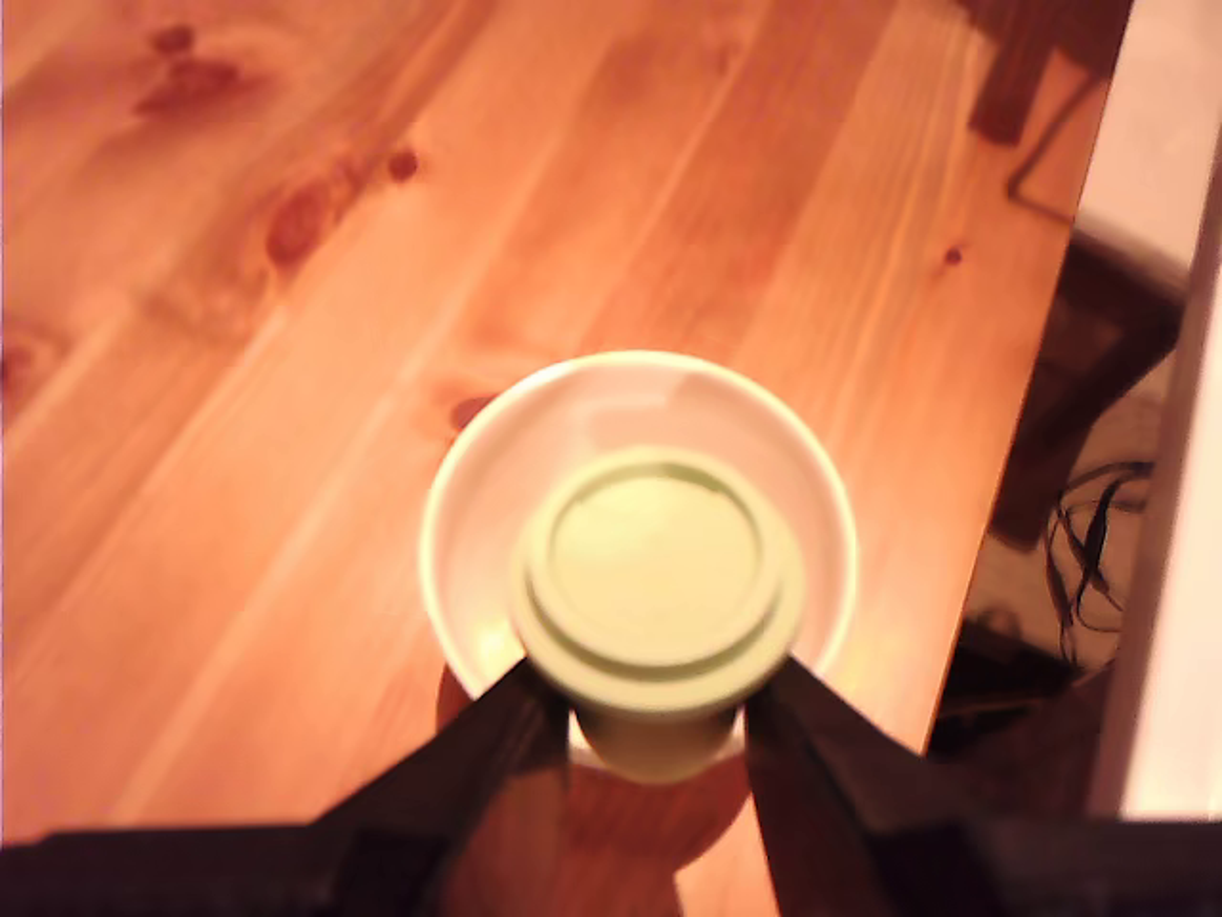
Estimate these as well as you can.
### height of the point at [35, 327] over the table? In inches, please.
0.0 inches

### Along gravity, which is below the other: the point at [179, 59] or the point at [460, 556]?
The point at [179, 59]

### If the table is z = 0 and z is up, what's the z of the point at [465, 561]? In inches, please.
2.6 inches

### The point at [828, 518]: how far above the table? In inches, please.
3.0 inches

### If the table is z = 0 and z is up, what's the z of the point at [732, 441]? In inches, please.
2.7 inches

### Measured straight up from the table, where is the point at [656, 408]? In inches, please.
2.7 inches

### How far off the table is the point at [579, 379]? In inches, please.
3.0 inches

